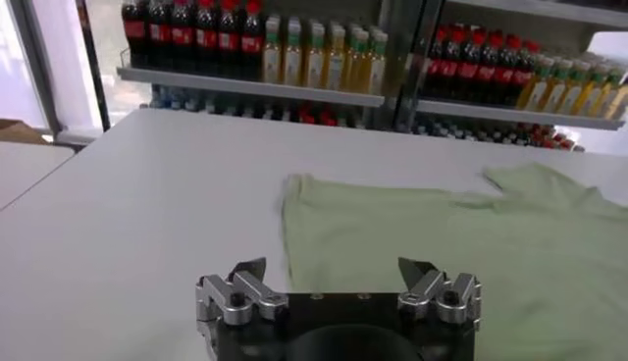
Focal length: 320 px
With pixel column 128, row 292 as zero, what's the depth of pixel column 76, row 116?
about 144.6 cm

Quick one: depth of pixel column 534, row 189?
about 52.9 cm

Range to pixel column 386, row 99?
about 112.1 cm

Say the depth of pixel column 469, row 23.
about 132.5 cm

What is the direct line distance between pixel column 74, row 89 and pixel column 534, row 189?
about 201.3 cm

How far does pixel column 74, row 89 lie from the point of view of this shot?
about 163.7 cm

I want to know how far pixel column 76, row 310 is from the camera.
about 24.8 cm

